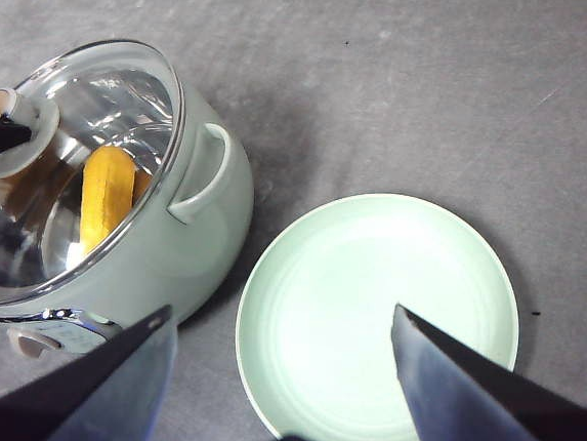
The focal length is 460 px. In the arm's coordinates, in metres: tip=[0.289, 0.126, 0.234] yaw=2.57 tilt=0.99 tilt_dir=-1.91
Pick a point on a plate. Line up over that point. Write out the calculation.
Plate: at (325, 287)
Going straight down, the gripper lands at: (391, 437)
Gap right in the picture ≈ -0.039 m
Gap up in the picture ≈ 0.115 m
Picture right, in the arm's axes = (cos(yaw), sin(yaw)) = (cos(2.57), sin(2.57)) = (-0.841, 0.541)
Picture up, in the arm's axes = (-sin(yaw), cos(yaw)) = (-0.541, -0.841)
Move = gap right × picture right + gap up × picture up = -0.039 × (-0.841, 0.541) + 0.115 × (-0.541, -0.841) = (-0.029, -0.118) m
Goal = tip + move = (0.289, 0.126) + (-0.029, -0.118) = (0.260, 0.008) m
Length of the move = √((-0.029)² + (-0.118)²) = 0.122 m
Already lined up (within 0.02 m)? 0.122 ≥ 0.02, so no
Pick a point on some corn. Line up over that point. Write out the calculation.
Corn: at (109, 172)
Going straight down, the gripper lands at: (391, 437)
Gap right in the picture ≈ -0.212 m
Gap up in the picture ≈ 0.215 m
Picture right, in the arm's axes = (cos(yaw), sin(yaw)) = (cos(2.57), sin(2.57)) = (-0.841, 0.541)
Picture up, in the arm's axes = (-sin(yaw), cos(yaw)) = (-0.541, -0.841)
Move = gap right × picture right + gap up × picture up = -0.212 × (-0.841, 0.541) + 0.215 × (-0.541, -0.841) = (0.062, -0.296) m
Goal = tip + move = (0.289, 0.126) + (0.062, -0.296) = (0.351, -0.170) m
Length of the move = √(0.062² + (-0.296)²) = 0.302 m
Already lined up (within 0.02 m)? 0.302 ≥ 0.02, so no
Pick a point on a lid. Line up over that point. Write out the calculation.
Lid: at (15, 238)
Going straight down, the gripper lands at: (391, 437)
Gap right in the picture ≈ -0.318 m
Gap up in the picture ≈ 0.176 m
Picture right, in the arm's axes = (cos(yaw), sin(yaw)) = (cos(2.57), sin(2.57)) = (-0.841, 0.541)
Picture up, in the arm's axes = (-sin(yaw), cos(yaw)) = (-0.541, -0.841)
Move = gap right × picture right + gap up × picture up = -0.318 × (-0.841, 0.541) + 0.176 × (-0.541, -0.841) = (0.172, -0.320) m
Goal = tip + move = (0.289, 0.126) + (0.172, -0.320) = (0.461, -0.194) m
Length of the move = √(0.172² + (-0.320)²) = 0.363 m
Already lined up (within 0.02 m)? 0.363 ≥ 0.02, so no
